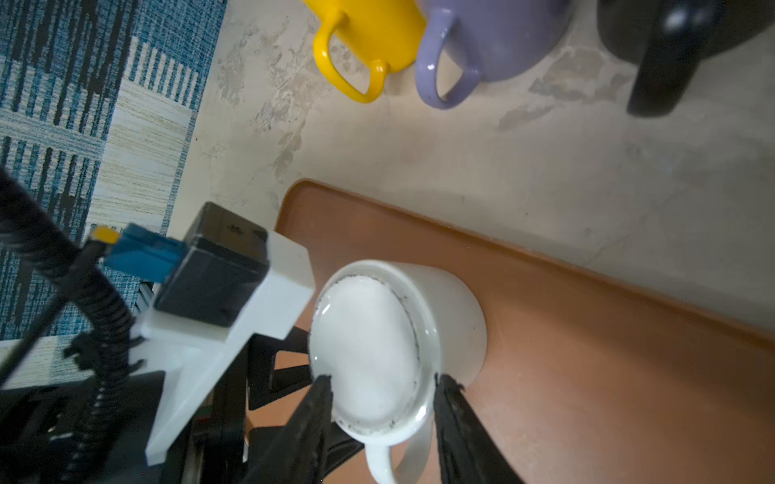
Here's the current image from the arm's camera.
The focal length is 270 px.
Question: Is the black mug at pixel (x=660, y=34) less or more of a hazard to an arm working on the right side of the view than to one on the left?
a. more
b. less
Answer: a.

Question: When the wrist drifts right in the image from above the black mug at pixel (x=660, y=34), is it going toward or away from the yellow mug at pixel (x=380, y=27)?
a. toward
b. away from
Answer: b.

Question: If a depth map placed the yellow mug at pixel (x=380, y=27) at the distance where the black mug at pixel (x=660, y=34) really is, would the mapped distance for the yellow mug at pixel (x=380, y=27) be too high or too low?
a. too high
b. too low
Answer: b.

